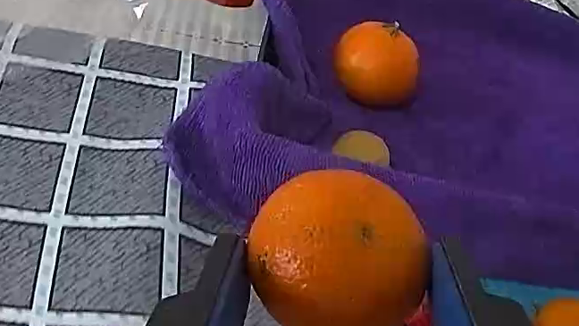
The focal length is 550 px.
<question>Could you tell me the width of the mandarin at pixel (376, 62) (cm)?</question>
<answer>About 4.1cm.</answer>
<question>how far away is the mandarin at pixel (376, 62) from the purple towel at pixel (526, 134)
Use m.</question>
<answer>About 0.099m.</answer>
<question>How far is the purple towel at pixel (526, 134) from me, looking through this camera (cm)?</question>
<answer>About 28.9cm.</answer>
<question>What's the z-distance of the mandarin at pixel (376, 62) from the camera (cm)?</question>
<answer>About 25.4cm.</answer>
